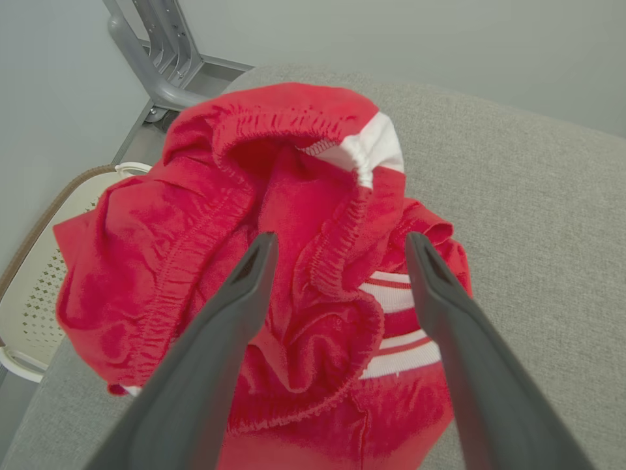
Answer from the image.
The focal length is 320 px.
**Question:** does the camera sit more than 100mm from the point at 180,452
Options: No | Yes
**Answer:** No

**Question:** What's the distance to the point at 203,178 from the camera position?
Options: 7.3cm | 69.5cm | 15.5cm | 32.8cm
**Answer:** 15.5cm

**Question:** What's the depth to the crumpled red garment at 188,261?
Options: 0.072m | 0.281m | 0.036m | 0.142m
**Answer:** 0.142m

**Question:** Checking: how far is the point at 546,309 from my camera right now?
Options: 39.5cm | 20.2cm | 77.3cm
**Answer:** 20.2cm

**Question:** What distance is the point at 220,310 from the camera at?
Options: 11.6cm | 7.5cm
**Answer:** 7.5cm

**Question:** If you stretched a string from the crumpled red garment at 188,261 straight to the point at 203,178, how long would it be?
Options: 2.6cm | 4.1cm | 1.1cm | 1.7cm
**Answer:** 4.1cm

